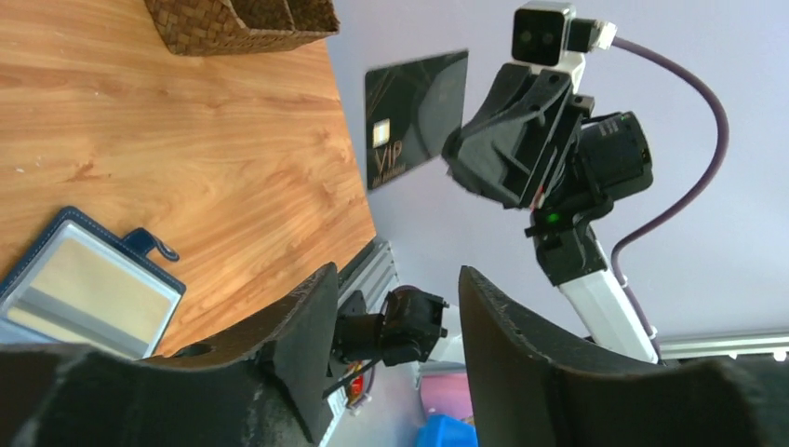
To reach the thin credit card at pixel (415,90), does the brown woven basket at pixel (207,27) need to go left or right, judging by the image?
(a) right
(b) left
a
Is the brown woven basket at pixel (207,27) a place that the thin credit card at pixel (415,90) reaches by moving closer to the camera or farther from the camera?
(a) farther
(b) closer
a
